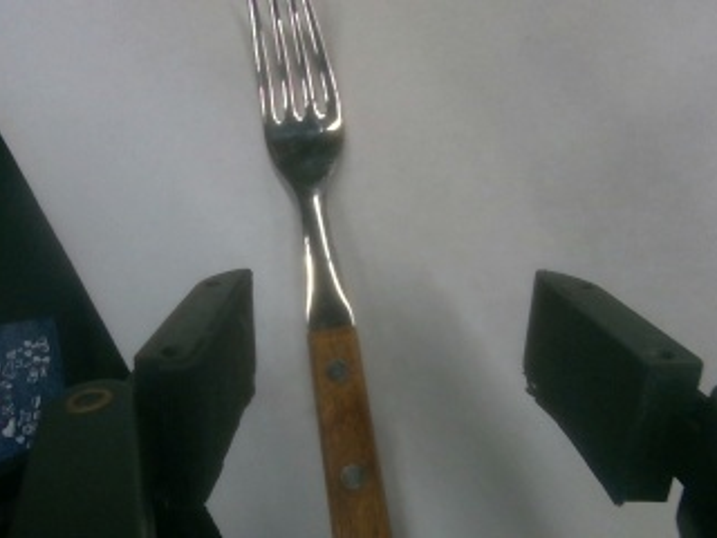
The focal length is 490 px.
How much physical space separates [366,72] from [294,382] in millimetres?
97

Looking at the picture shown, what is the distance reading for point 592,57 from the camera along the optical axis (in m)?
0.149

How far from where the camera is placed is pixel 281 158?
0.483ft

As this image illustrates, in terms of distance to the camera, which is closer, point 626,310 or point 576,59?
point 626,310

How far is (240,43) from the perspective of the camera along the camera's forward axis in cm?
15.5

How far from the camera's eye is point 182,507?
6.8cm

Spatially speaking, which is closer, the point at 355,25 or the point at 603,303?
the point at 603,303

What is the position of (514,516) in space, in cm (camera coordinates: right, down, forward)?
(4.2, 6.7, 13.2)

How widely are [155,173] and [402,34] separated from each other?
89mm

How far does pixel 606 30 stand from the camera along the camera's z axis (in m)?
0.150

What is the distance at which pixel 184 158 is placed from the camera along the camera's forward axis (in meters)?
0.150

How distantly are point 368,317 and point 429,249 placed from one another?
0.026 metres

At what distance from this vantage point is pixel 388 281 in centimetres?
14.3

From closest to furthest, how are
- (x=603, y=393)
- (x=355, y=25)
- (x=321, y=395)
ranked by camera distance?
(x=603, y=393) < (x=321, y=395) < (x=355, y=25)

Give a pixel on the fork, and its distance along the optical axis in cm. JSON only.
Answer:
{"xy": [319, 214], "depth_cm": 14.6}

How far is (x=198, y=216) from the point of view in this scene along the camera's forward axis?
0.148 m

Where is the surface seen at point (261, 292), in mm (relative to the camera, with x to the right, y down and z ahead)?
(-29, 7, 144)
